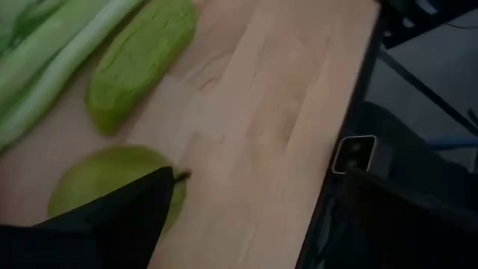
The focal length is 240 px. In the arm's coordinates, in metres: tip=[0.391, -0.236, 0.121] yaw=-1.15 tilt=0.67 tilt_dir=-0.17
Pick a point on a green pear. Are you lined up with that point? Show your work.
Green pear: at (112, 183)
Where the gripper would land if lowered vertically: (197, 182)
Offset right in the image ≈ -0.068 m
Offset up in the image ≈ -0.001 m
Image right, in the arm's axes = (cos(yaw), sin(yaw)) = (cos(-1.15), sin(-1.15)) = (0.408, -0.913)
Image up, in the arm's axes = (-sin(yaw), cos(yaw)) = (0.913, 0.408)
Move = offset right × image right + offset up × image up = -0.068 × (0.408, -0.913) + (-0.001) × (0.913, 0.408) = (-0.029, 0.062) m
Goal = tip + move = (0.391, -0.236) + (-0.029, 0.062) = (0.362, -0.174) m
Distance to move = √((-0.029)² + 0.062²) = 0.068 m
Lined up (within 0.02 m)? 0.068 ≥ 0.02, so no
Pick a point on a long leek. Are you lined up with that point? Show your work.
Long leek: at (51, 67)
Where the gripper would land if lowered vertically: (197, 182)
Offset right in the image ≈ -0.112 m
Offset up in the image ≈ 0.078 m
Image right, in the arm's axes = (cos(yaw), sin(yaw)) = (cos(-1.15), sin(-1.15)) = (0.408, -0.913)
Image up, in the arm's axes = (-sin(yaw), cos(yaw)) = (0.913, 0.408)
Move = offset right × image right + offset up × image up = -0.112 × (0.408, -0.913) + 0.078 × (0.913, 0.408) = (0.026, 0.134) m
Goal = tip + move = (0.391, -0.236) + (0.026, 0.134) = (0.417, -0.102) m
Distance to move = √(0.026² + 0.134²) = 0.136 m
Lined up (within 0.02 m)? 0.136 ≥ 0.02, so no
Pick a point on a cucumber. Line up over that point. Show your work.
Cucumber: at (142, 60)
Where the gripper would land if lowered vertically: (197, 182)
Offset right in the image ≈ -0.055 m
Offset up in the image ≈ 0.088 m
Image right, in the arm's axes = (cos(yaw), sin(yaw)) = (cos(-1.15), sin(-1.15)) = (0.408, -0.913)
Image up, in the arm's axes = (-sin(yaw), cos(yaw)) = (0.913, 0.408)
Move = offset right × image right + offset up × image up = -0.055 × (0.408, -0.913) + 0.088 × (0.913, 0.408) = (0.058, 0.086) m
Goal = tip + move = (0.391, -0.236) + (0.058, 0.086) = (0.449, -0.150) m
Distance to move = √(0.058² + 0.086²) = 0.104 m
Already lined up (within 0.02 m)? 0.104 ≥ 0.02, so no
